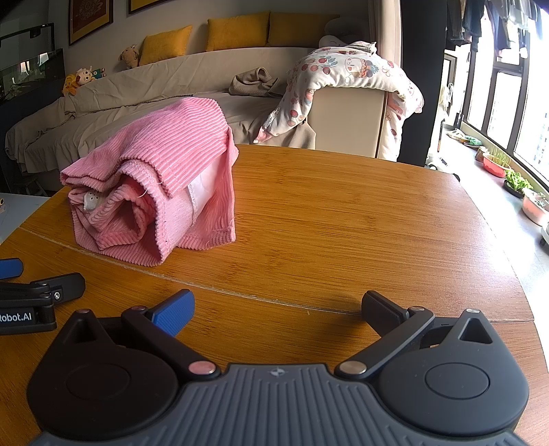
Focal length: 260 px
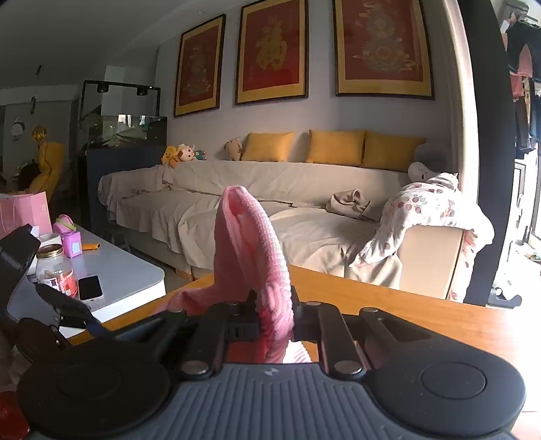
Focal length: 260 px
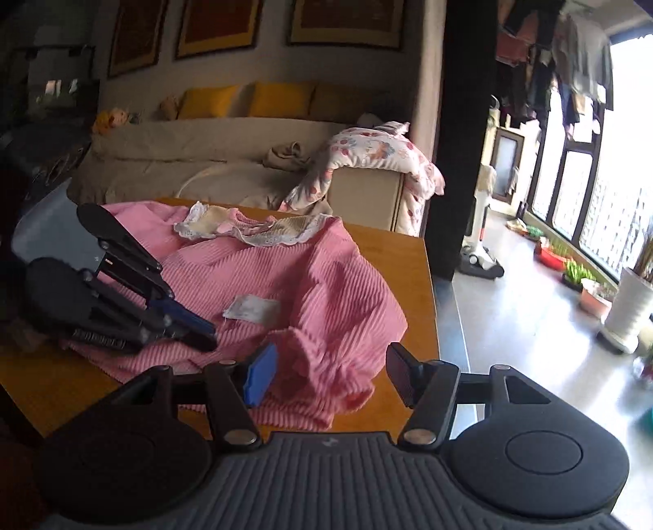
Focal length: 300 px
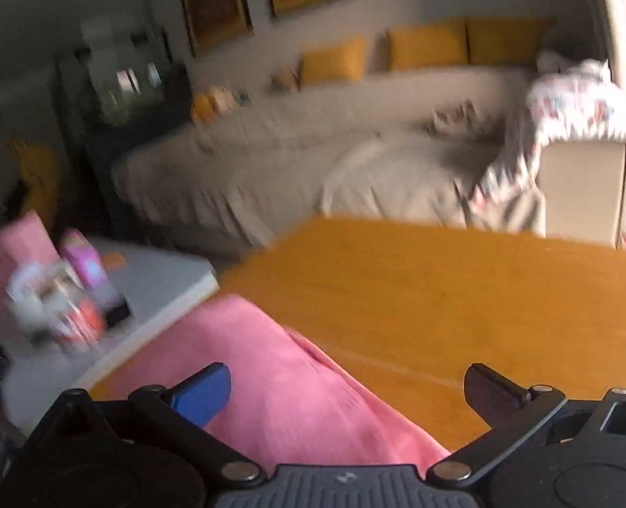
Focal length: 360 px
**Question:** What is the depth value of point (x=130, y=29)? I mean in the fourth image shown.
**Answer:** Close to 2485 millimeters.

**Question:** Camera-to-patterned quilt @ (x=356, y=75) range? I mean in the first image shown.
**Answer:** It's roughly 580 millimeters from the lens.

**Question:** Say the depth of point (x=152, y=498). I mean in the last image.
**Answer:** The depth is 46 millimeters.

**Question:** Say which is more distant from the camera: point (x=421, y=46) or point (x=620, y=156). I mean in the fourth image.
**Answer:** point (x=421, y=46)

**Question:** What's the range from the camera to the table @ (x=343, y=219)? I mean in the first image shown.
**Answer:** The depth is 226 millimeters.

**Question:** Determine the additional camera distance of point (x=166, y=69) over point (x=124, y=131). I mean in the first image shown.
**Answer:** About 1051 millimeters.

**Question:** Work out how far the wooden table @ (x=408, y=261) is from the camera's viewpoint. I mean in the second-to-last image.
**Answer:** About 443 millimeters.

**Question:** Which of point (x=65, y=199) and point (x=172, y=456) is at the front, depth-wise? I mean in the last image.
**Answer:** Point (x=172, y=456), it seems.

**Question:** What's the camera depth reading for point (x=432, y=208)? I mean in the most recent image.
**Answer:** It's roughly 909 millimeters from the lens.

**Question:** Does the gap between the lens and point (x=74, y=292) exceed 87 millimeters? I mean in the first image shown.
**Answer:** Yes

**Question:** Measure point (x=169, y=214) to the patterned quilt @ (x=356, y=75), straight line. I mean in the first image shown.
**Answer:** Around 655 millimeters, point to point.

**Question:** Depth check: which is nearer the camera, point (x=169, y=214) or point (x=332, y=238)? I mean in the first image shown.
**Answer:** Point (x=169, y=214) is in front.

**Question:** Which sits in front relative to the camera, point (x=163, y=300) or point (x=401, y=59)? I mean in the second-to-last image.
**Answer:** Point (x=163, y=300).

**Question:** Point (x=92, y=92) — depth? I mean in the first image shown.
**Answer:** The depth is 1403 millimeters.

